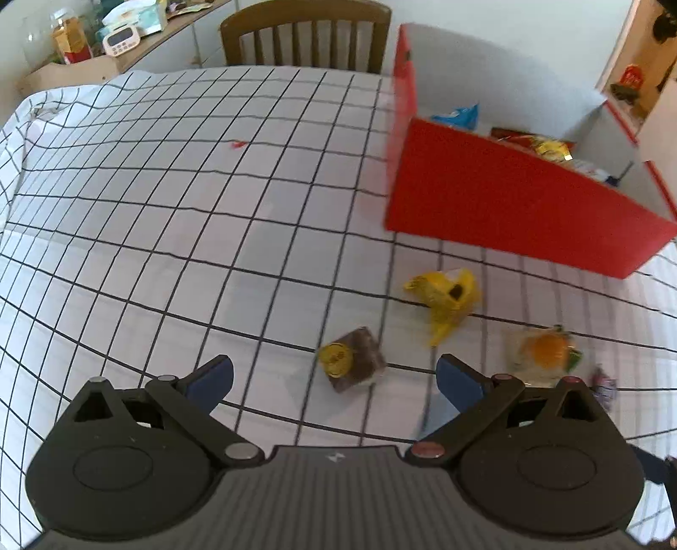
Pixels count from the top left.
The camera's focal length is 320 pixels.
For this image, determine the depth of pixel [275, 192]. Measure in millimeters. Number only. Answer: 264
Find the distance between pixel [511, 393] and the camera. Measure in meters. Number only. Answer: 0.077
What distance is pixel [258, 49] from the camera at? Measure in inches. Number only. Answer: 25.4
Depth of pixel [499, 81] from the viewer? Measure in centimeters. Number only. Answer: 27.9
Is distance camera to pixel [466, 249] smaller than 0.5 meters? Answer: Yep
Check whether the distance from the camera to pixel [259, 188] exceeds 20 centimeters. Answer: Yep
